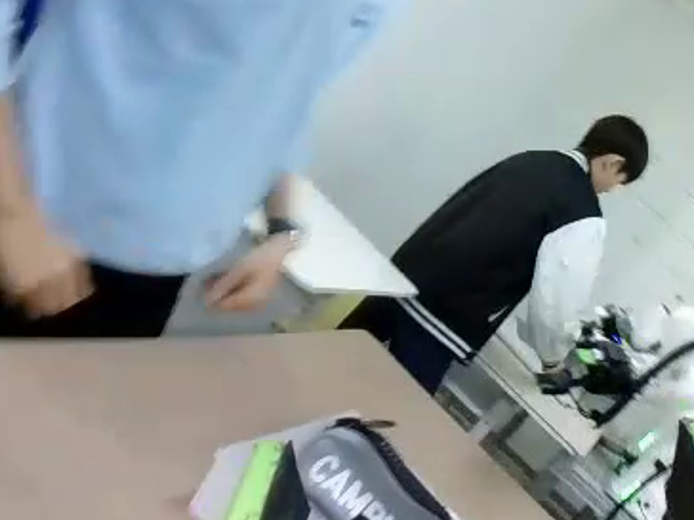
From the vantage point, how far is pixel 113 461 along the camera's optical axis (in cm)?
61.9

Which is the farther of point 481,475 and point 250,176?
point 481,475

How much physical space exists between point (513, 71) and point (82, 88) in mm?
3235

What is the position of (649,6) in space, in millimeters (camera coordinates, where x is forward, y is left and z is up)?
(3461, -1679, 1459)

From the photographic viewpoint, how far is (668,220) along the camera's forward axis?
3293mm

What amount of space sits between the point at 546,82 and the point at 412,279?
229.9cm

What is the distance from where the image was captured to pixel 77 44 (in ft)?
2.125

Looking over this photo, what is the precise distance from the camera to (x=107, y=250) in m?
0.793

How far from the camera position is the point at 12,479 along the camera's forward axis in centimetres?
51.7

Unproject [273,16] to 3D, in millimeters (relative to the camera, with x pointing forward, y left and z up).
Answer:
(699, 83, 257)

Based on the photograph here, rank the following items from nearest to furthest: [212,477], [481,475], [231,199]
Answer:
1. [212,477]
2. [231,199]
3. [481,475]

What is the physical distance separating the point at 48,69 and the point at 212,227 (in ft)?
0.929

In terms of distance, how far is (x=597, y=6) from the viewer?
346.4 cm

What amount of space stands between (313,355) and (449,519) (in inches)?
16.27

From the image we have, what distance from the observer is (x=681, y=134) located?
3.297m

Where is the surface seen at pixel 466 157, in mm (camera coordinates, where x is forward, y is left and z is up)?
(3878, -677, 594)

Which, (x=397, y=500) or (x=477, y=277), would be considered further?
(x=477, y=277)

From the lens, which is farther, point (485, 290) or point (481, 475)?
point (485, 290)

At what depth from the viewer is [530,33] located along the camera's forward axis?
11.191 ft

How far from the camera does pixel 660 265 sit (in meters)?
3.294

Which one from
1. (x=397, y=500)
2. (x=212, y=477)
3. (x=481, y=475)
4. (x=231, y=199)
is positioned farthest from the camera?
(x=481, y=475)

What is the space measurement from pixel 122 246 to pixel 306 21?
0.335m

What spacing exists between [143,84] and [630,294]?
3.185 m
